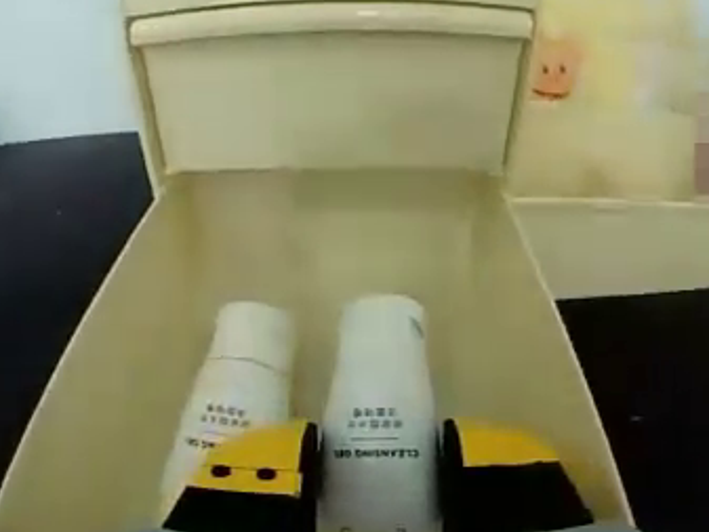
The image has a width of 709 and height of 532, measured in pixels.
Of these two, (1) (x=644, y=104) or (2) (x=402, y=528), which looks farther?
(1) (x=644, y=104)

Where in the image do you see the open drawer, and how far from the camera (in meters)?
(85, 350), 0.100 meters

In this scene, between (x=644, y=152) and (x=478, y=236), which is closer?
(x=478, y=236)

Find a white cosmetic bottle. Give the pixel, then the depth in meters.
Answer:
(375, 423), 0.102 meters

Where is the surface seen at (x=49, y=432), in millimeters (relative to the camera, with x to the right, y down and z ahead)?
(-72, 41, 82)

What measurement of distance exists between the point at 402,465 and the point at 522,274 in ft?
0.210

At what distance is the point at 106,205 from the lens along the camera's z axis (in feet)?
0.857

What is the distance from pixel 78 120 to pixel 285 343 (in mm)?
361

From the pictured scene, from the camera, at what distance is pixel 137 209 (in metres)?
0.255

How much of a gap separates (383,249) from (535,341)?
76 millimetres

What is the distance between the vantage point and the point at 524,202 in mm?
155

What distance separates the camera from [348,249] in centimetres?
17.3

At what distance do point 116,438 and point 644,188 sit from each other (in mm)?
273

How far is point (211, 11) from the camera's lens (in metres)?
0.115

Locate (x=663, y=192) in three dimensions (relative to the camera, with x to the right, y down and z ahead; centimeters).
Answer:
(18.2, -3.9, 21.4)

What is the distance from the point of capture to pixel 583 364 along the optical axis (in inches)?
6.23

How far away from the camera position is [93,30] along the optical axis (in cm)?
29.8

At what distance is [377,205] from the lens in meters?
0.160

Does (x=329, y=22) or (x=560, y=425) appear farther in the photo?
(x=329, y=22)
